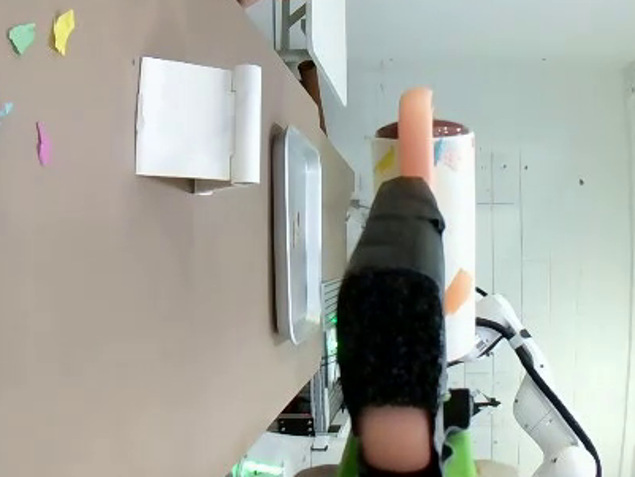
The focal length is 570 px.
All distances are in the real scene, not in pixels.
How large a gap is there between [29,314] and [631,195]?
4.313 metres

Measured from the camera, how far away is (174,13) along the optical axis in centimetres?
52.5

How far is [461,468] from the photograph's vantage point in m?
0.110

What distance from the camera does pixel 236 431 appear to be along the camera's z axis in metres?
0.698

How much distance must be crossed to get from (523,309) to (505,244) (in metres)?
0.491

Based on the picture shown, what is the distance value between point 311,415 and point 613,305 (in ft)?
8.852

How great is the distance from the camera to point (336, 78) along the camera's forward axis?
1.673 m

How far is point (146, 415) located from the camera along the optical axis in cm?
46.8

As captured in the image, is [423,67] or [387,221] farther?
[423,67]

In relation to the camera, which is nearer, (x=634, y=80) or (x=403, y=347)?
(x=403, y=347)

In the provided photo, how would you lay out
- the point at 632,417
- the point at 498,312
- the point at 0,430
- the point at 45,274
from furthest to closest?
1. the point at 632,417
2. the point at 498,312
3. the point at 45,274
4. the point at 0,430

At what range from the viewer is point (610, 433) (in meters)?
3.784

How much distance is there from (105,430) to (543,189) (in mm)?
4024

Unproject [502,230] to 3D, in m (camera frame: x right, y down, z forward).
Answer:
(1.335, -0.059, 4.008)

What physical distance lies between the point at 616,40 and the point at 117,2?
3936 mm

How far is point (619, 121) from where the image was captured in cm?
385.9

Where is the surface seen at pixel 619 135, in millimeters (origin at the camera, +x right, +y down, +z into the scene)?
(2255, -784, 3855)

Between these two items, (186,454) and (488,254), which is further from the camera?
(488,254)

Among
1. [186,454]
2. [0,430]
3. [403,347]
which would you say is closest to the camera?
[403,347]

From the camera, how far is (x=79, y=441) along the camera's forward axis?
0.364 m

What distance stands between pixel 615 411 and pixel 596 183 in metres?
1.730

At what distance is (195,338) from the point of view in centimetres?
58.8

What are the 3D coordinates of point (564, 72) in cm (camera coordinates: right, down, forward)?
(184.8, -126.8, 394.5)
